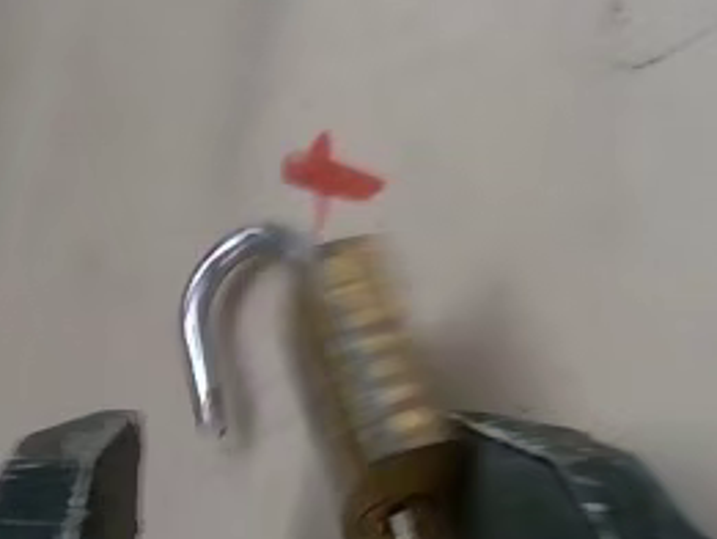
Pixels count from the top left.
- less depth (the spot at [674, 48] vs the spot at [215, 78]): The spot at [674, 48].
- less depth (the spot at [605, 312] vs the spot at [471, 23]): The spot at [605, 312].
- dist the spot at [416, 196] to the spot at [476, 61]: 1.5 centimetres.
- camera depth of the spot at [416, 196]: 11.8 centimetres.
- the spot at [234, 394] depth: 12.1 centimetres.
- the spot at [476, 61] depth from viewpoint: 11.9 centimetres.
